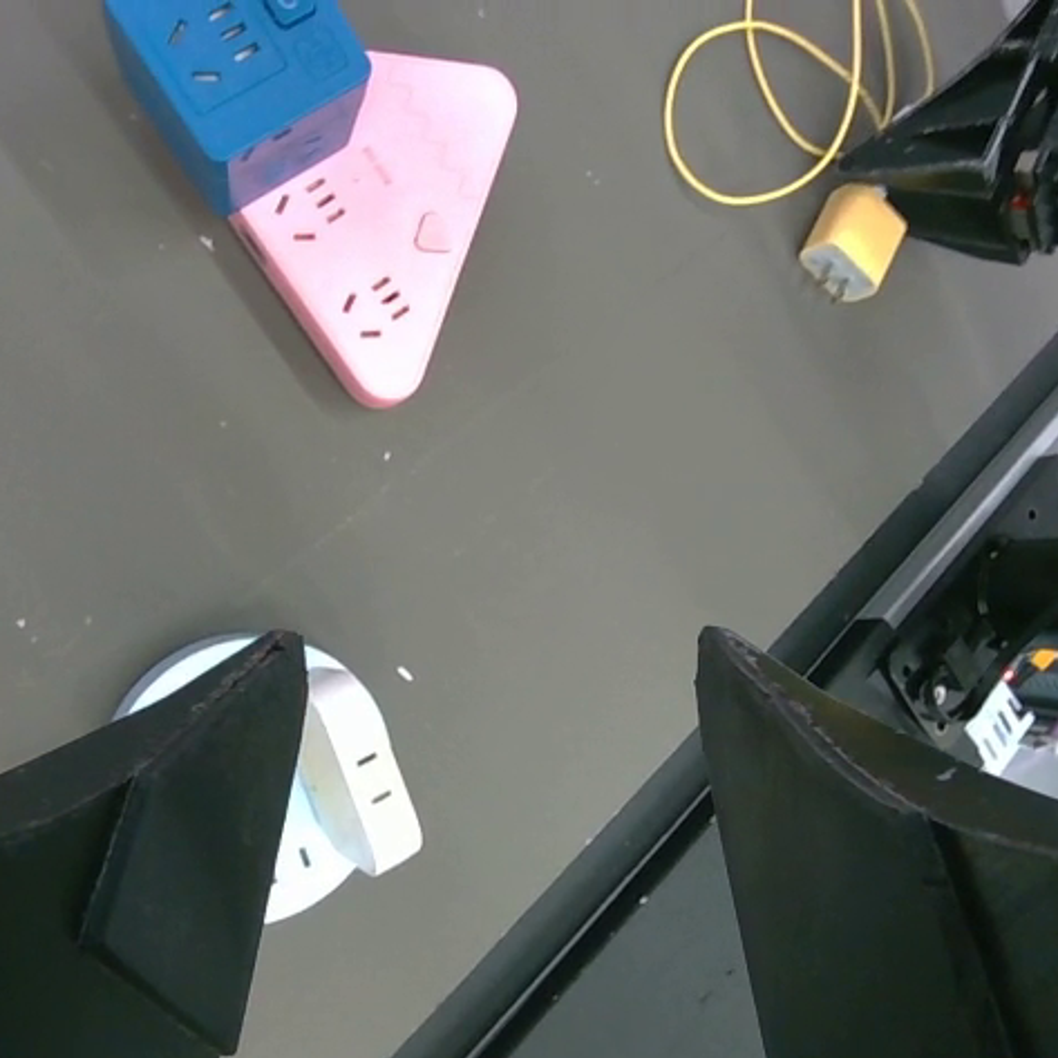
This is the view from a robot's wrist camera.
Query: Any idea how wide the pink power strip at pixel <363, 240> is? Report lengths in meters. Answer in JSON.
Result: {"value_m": 0.070}
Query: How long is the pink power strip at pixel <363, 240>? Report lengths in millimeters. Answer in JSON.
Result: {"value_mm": 111}
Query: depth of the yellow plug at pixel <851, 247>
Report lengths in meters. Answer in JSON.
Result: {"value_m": 0.444}
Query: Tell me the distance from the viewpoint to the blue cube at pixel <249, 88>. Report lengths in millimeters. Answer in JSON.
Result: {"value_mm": 253}
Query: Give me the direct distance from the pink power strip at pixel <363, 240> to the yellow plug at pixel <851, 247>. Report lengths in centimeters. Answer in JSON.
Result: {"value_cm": 26.4}
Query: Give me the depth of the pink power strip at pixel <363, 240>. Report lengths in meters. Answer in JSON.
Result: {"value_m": 0.322}
